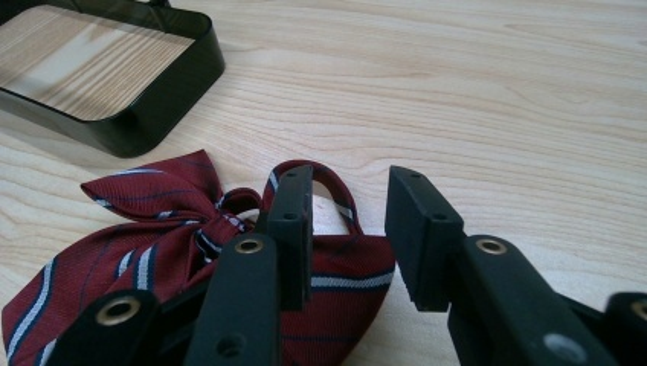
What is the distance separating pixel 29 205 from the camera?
17.4 cm

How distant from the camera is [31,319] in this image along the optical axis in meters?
0.129

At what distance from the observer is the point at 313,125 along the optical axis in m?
0.187

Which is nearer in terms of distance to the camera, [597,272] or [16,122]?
[597,272]

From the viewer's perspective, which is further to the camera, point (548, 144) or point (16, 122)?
point (16, 122)

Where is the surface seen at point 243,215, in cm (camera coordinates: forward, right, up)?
(14.9, -3.6, -1.5)

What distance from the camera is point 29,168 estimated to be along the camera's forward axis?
0.616ft

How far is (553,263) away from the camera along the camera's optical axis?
0.136 meters

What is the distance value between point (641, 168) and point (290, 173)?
0.557 feet

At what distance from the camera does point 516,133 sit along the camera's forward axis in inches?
6.79

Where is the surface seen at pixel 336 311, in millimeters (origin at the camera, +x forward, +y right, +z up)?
(108, 4, -42)

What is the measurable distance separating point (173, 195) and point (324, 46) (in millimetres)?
145

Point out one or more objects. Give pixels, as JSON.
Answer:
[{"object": "tie", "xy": [138, 244]}]

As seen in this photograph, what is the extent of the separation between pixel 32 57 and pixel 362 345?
0.940ft

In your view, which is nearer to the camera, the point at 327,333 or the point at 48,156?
the point at 327,333

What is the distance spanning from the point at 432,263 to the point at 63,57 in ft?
0.913

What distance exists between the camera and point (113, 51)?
0.748ft

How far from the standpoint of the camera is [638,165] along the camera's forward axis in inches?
6.16
